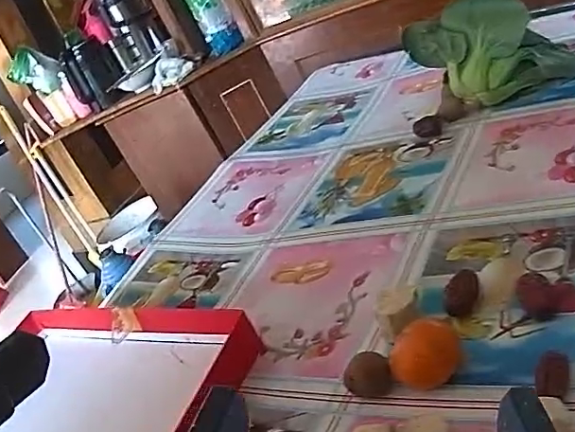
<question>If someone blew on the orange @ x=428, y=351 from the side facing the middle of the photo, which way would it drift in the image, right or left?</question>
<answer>right</answer>
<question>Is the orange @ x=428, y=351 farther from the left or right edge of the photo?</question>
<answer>left</answer>
